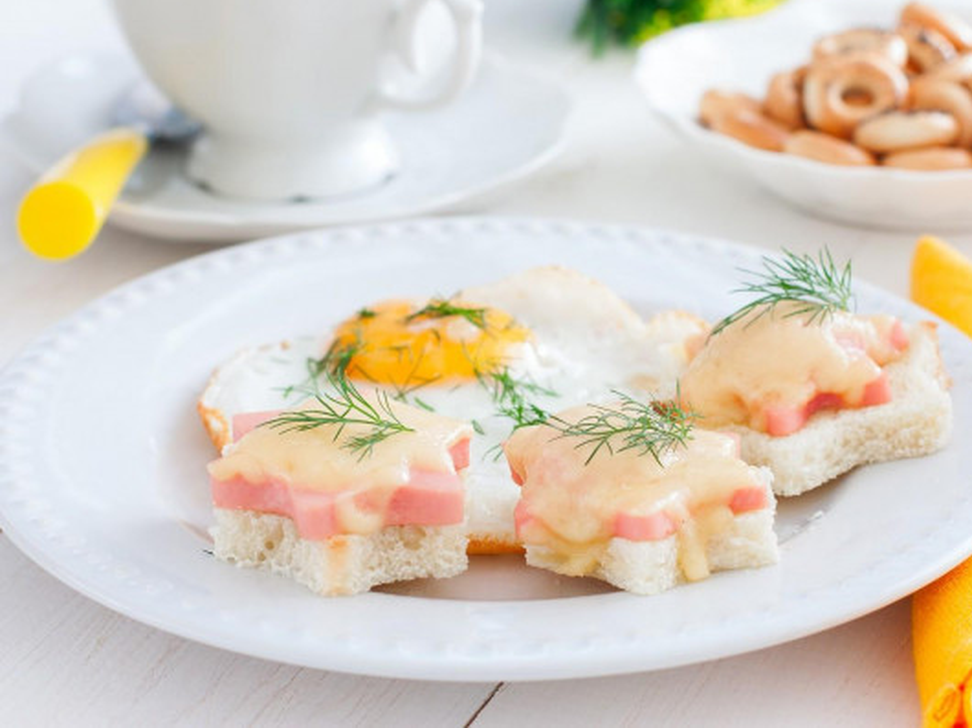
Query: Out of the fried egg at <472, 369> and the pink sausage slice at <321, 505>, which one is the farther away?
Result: The fried egg.
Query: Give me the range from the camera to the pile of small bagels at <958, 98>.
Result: 26.9 inches.
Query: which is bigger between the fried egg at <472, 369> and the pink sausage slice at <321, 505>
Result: The fried egg.
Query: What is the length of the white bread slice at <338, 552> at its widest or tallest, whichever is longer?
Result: 2.1 inches.
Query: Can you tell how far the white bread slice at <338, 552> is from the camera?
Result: 17.7 inches.
